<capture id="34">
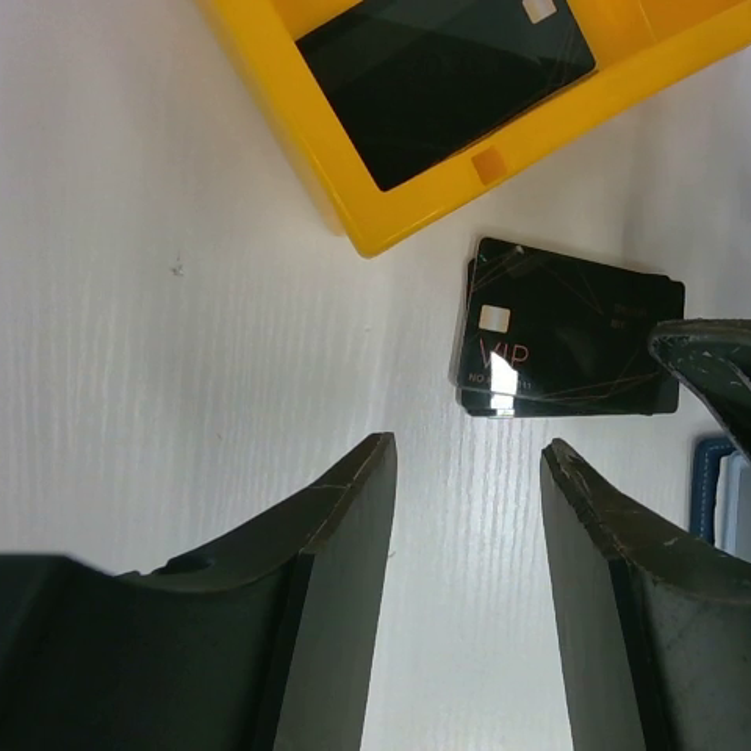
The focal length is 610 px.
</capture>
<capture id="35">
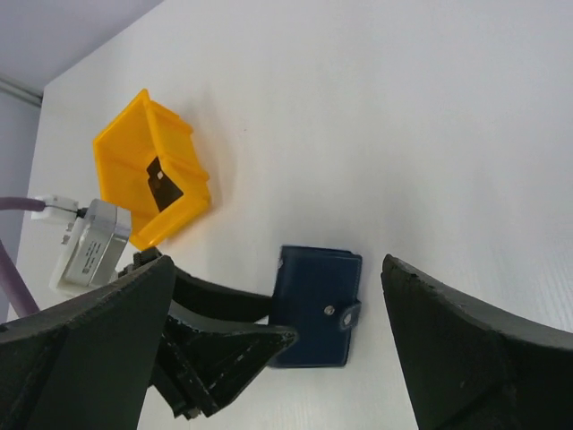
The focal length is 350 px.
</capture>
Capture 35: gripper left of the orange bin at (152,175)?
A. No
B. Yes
A.
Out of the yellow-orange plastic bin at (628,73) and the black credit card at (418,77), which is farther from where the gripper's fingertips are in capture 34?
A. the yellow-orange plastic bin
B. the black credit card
B.
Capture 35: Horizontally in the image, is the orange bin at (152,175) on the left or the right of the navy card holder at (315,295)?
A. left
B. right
A.
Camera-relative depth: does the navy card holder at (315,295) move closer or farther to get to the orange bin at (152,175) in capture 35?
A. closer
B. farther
B.
